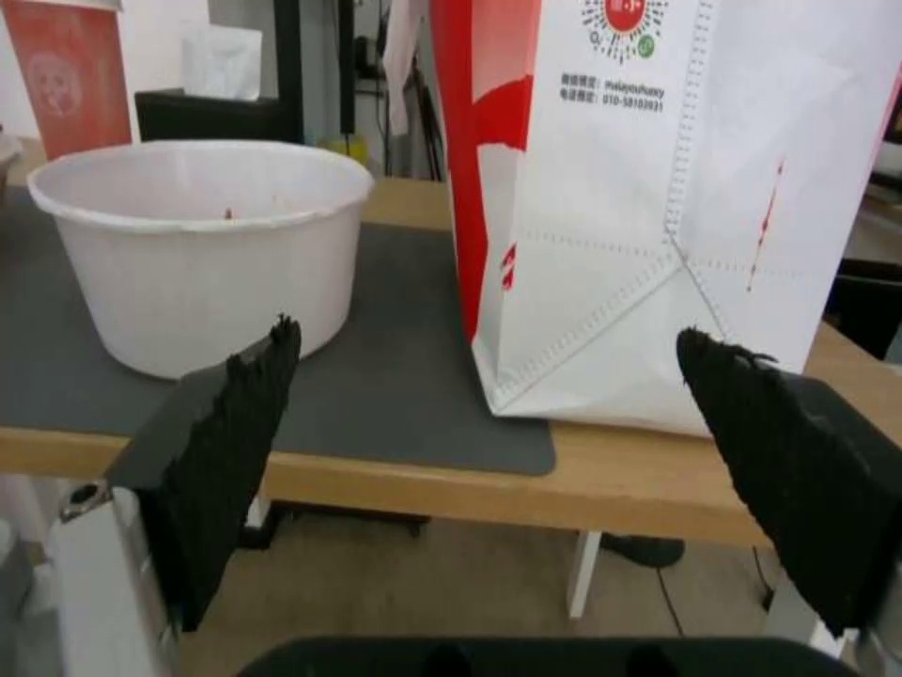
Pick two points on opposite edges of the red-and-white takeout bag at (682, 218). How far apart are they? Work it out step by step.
Physical size ≈ 24.9 cm
Edges: (453, 218), (854, 218)
Apparent size = 854 − 453 = 401 px
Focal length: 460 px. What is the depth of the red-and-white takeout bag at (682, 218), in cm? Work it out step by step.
Depth = focal length × physical size / apparent size = 460 × 24.9 / 401 = 28.6 cm
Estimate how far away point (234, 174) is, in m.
0.448
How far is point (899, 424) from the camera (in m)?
0.360
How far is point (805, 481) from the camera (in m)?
0.083
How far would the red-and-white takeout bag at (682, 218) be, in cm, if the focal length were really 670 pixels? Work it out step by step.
Depth = focal length × physical size / apparent size = 670 × 24.9 / 401 = 41.6 cm
